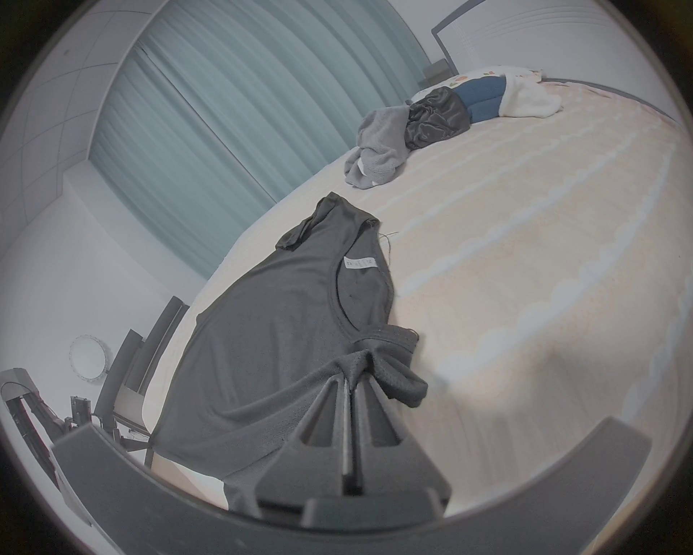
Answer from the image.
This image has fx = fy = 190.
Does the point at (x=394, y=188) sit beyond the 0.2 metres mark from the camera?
Yes.
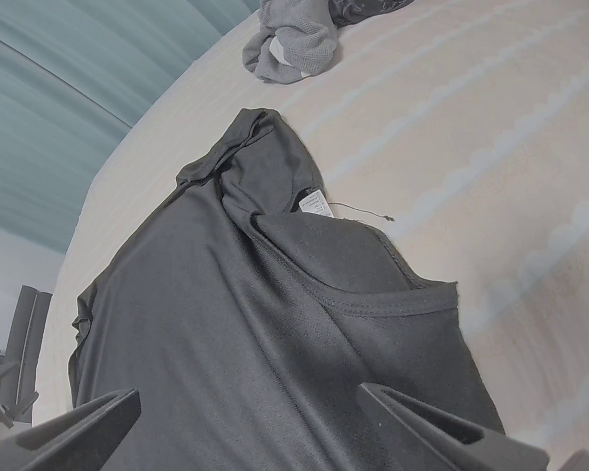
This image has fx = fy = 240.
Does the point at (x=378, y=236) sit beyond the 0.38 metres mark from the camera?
No.
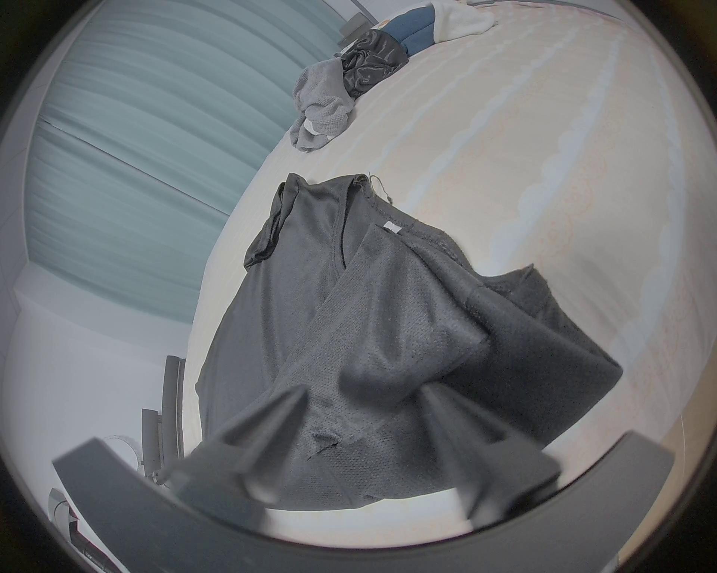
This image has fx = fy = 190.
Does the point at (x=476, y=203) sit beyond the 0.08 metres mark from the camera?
Yes.
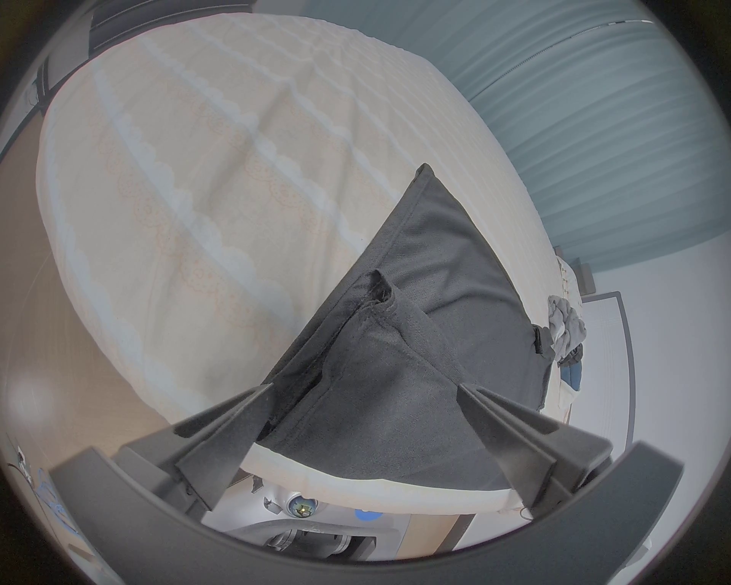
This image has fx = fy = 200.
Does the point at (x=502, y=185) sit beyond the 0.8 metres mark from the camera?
No.
